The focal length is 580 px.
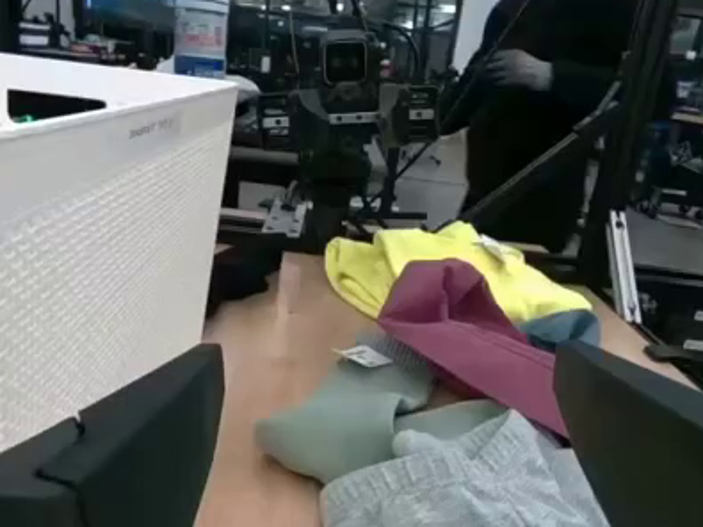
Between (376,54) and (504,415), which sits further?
(376,54)

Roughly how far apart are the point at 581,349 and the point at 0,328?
0.138 m

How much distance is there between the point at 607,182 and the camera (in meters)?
0.757

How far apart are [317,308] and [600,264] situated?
413 mm

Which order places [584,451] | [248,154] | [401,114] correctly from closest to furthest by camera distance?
1. [584,451]
2. [401,114]
3. [248,154]

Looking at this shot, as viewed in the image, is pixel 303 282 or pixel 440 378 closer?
pixel 440 378

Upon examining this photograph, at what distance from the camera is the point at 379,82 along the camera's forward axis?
1.938 ft

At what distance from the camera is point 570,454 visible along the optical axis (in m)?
0.376

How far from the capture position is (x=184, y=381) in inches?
3.38

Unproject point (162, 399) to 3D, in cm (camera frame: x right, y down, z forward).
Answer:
(-2.6, 1.9, 7.9)

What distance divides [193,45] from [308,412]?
3.313ft

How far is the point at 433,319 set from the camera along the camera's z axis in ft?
1.637

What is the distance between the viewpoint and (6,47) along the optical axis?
3.472 ft

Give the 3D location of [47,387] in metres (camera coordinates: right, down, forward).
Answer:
(-0.097, 0.039, 0.179)

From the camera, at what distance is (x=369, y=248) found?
2.194 ft

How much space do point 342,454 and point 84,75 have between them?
0.343 m

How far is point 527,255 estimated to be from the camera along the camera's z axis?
829 millimetres
